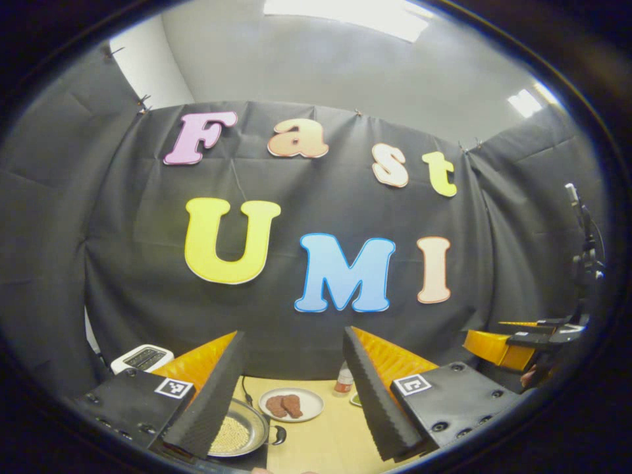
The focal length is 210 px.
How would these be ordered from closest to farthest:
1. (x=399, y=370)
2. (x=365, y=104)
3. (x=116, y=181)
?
(x=399, y=370), (x=116, y=181), (x=365, y=104)

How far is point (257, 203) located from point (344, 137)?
51.5 centimetres

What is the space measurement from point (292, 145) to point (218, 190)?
0.377 meters

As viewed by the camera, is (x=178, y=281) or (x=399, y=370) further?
(x=178, y=281)

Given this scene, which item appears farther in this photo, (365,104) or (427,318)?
(365,104)

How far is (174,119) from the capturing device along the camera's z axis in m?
0.725

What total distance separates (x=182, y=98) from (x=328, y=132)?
280.3 cm

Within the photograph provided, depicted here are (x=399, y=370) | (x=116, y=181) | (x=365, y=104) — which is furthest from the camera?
(x=365, y=104)

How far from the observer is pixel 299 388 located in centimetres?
56.3

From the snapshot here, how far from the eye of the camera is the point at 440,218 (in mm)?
840

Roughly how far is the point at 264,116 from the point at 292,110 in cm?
14.3

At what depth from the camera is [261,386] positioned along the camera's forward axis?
0.575 meters

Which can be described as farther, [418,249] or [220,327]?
[418,249]

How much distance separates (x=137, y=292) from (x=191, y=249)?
32.5 centimetres

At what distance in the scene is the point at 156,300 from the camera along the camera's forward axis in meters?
0.588

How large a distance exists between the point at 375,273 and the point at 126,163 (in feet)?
4.098

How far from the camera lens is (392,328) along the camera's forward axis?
2.370ft

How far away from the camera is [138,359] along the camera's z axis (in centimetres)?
33.2

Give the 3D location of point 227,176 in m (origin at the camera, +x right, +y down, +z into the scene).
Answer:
(-0.330, -0.263, 0.719)

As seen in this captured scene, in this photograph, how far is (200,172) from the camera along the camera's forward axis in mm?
699

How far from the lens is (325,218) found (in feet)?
2.480

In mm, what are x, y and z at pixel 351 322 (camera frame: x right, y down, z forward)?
(140, 361, 727)

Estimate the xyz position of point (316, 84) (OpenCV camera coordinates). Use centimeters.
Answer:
(9.9, -219.0, 201.1)
